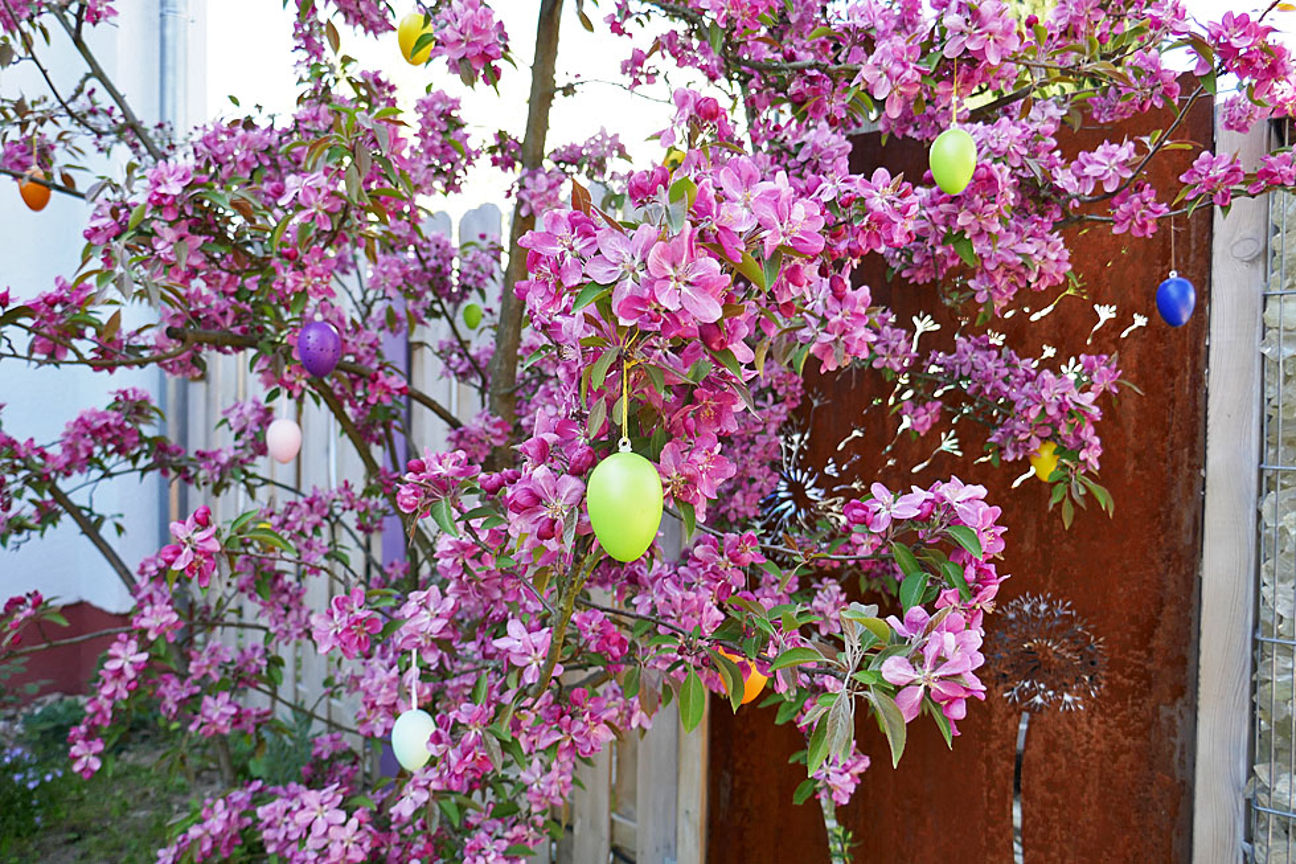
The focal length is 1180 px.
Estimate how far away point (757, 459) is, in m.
2.458
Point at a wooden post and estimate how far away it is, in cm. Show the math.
Location: (1230, 520)
Opposite edges: (1214, 859), (1241, 134)
Size in the image = √((1241 - 1214)² + (859 - 134)²) = 726 px
True size ≈ 135.0 cm
Distance from the camera = focal length · true size / size in the image = 1180 · 135.0 / 726 = 219.4 cm
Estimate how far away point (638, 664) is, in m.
1.792
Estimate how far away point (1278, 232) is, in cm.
217.9
